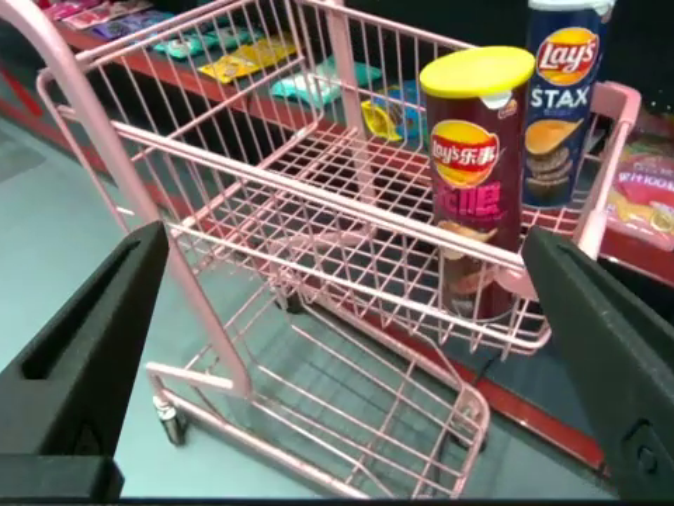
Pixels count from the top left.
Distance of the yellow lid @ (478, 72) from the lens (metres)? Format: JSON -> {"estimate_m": 0.291}
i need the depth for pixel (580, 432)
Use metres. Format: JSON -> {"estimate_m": 0.866}
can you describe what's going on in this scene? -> a pink shopping cart with an upper basket and a lower rack is in front of the camera, with two lay's chip canisters standing in the basket. dark gripper jaws come in from the left and right edges. behind the cart there are colorful packaged snacks on a red-edged shelf.
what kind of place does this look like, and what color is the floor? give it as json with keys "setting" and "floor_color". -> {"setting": "store or store-like area with snack shelves", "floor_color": "pale grey-green"}
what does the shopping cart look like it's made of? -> it looks like it's made of painted metal, mostly wire and tubing.
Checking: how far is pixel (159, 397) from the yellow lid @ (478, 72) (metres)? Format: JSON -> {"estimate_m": 0.829}
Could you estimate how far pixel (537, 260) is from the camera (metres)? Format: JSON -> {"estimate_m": 0.123}
